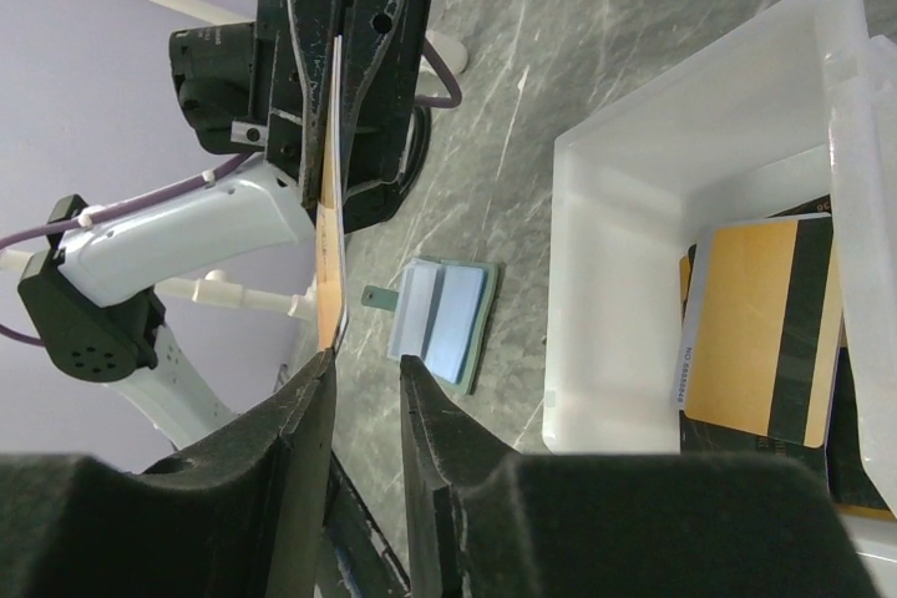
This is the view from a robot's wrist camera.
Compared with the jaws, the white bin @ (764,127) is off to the right.
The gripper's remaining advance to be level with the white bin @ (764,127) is 10.8 cm.
